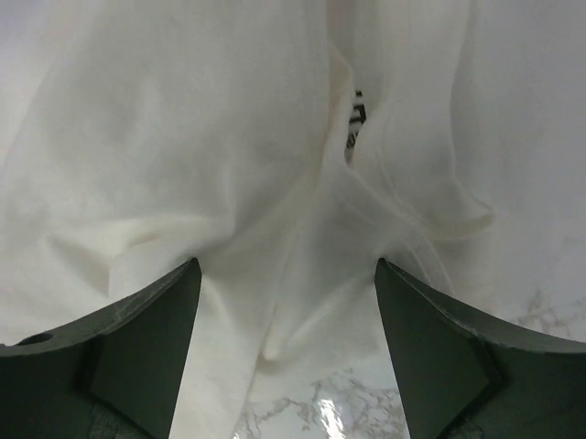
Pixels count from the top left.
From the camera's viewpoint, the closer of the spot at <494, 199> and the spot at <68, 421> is the spot at <68, 421>.
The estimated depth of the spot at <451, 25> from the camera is 4.9 inches.
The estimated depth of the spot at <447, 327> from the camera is 3.2 inches.
